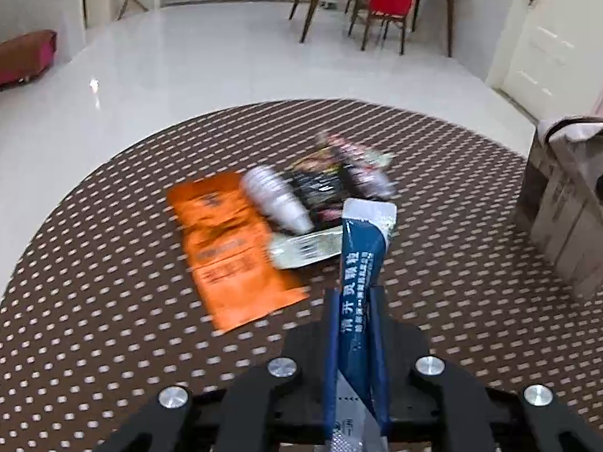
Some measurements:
**Question:** Suppose you list the objects from nearest to farthest relative to the camera. Is the orange packet at (x=228, y=251) listed earlier than the blue sachet at (x=362, y=251)?
**Answer:** no

**Question:** Cutting a taut straight cable from the camera to each object, which object, the white bottle at (x=274, y=200) or the blue sachet at (x=362, y=251), gets the longer cable?
**Answer:** the white bottle

